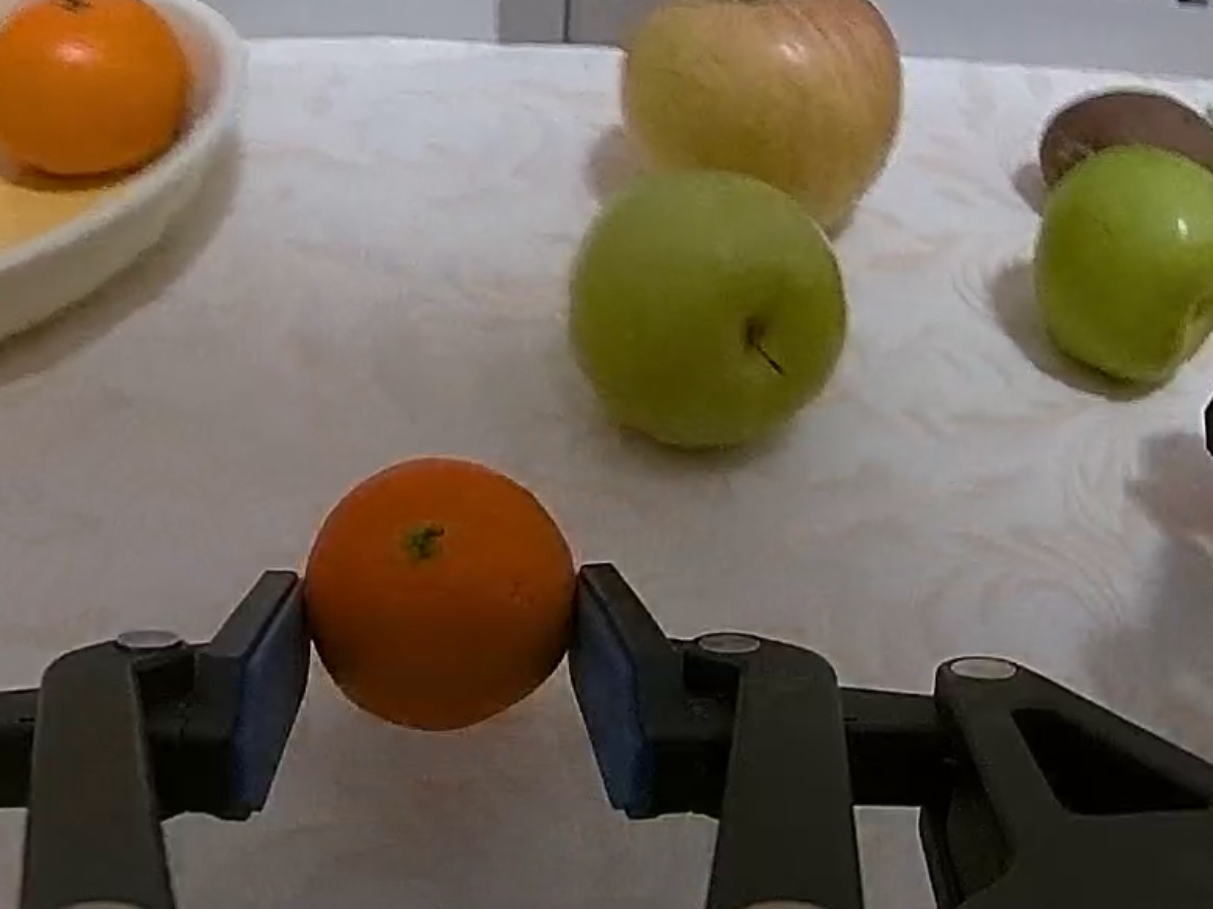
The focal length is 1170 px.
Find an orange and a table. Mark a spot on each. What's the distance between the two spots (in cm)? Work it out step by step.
Orange: at (440, 590), depth: about 13.5 cm
Table: at (83, 502), depth: about 21.9 cm
Difference in the image plane: about 7.0 cm
Depth difference = 21.9 - 13.5 = 8.4 cm
Straight-line distance = sqrt(difference in the image plane^2 + depth difference^2) = sqrt(7.0^2 + 8.4^2) = 10.9 cm
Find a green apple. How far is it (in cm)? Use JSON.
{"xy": [1142, 262], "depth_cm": 22.3}
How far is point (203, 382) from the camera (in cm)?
24.9
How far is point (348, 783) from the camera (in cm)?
17.1
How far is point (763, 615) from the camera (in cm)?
19.6
